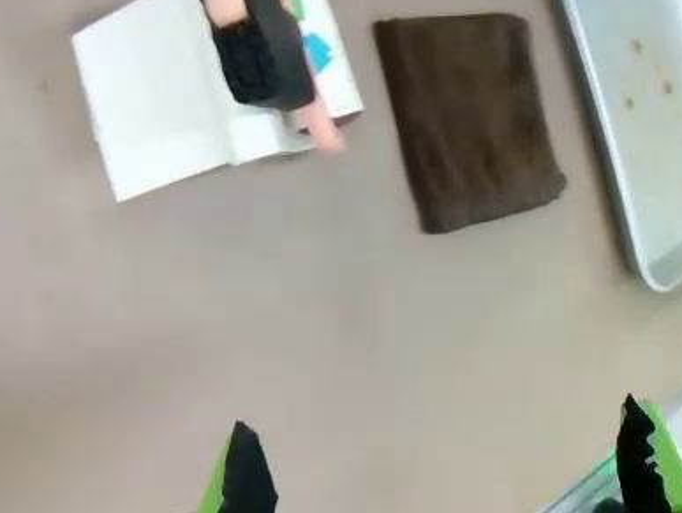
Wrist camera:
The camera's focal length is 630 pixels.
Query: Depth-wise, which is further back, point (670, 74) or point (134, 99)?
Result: I think point (670, 74).
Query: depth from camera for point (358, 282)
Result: Roughly 0.441 metres.
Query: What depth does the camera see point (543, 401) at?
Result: Maybe 0.539 metres.
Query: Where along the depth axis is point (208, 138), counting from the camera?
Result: Looks like 0.320 metres.
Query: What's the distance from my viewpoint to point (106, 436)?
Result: The camera is 0.347 metres from point (106, 436).
